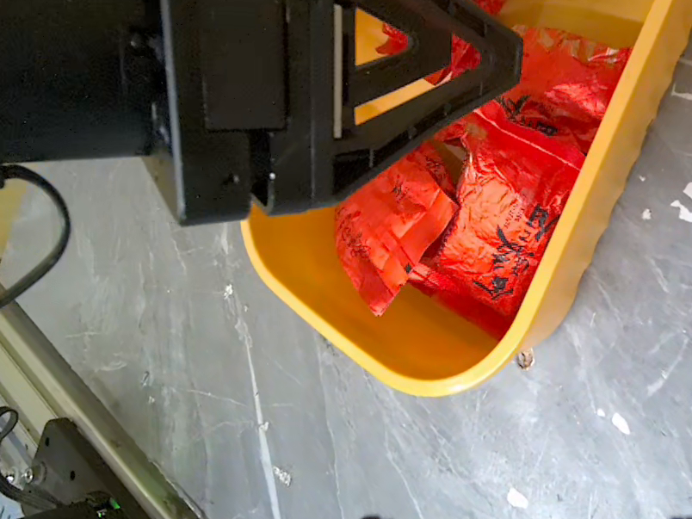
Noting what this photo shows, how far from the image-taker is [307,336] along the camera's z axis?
351 millimetres

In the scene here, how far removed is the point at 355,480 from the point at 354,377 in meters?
0.049

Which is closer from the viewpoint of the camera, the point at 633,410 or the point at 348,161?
the point at 348,161

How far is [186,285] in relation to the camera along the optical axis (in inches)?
16.94

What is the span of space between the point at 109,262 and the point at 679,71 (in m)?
0.417

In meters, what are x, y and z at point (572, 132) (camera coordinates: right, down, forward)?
(0.087, -0.046, 0.209)

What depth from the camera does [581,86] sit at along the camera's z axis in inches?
8.17

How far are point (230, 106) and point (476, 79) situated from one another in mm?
81

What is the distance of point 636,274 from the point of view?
8.77 inches

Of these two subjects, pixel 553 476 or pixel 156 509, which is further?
pixel 156 509

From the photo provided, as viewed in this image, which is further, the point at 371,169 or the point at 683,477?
the point at 683,477

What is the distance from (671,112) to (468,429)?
165 mm

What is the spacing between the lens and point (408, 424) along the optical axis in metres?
0.300

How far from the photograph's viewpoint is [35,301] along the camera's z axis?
56.0 cm

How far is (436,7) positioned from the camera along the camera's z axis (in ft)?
0.515

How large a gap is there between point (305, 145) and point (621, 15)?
0.172 metres

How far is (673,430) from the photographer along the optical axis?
210 millimetres

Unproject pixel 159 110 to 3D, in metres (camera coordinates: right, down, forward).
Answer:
(-0.038, -0.031, 0.143)

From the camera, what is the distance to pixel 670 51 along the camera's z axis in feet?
0.607

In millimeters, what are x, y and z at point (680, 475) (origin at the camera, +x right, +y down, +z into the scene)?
(130, 81, 207)

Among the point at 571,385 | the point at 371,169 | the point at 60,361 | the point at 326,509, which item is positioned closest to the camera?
the point at 371,169

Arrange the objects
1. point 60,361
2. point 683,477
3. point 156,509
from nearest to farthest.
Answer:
point 683,477
point 156,509
point 60,361

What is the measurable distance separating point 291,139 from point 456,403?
181 mm
